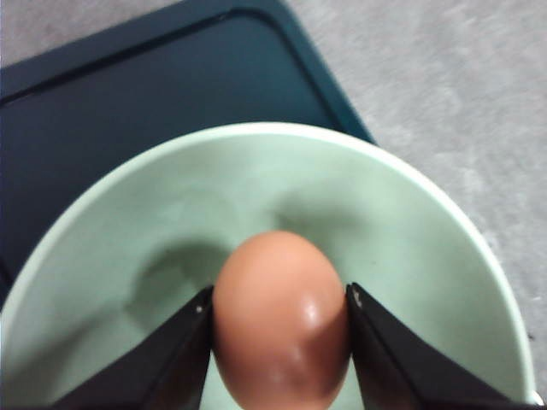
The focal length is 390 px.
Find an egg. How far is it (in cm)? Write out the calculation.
Position in the image: (282, 329)
Opposite edges: (213, 320), (347, 320)
Size in pixels = 347 − 213 = 134 px
True size ≈ 3.7 cm
Depth = focal length × true size ÷ size in pixels = 390 × 3.7 ÷ 134 = 10.8 cm
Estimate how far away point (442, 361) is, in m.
0.082
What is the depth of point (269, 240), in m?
0.114
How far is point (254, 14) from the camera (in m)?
0.181
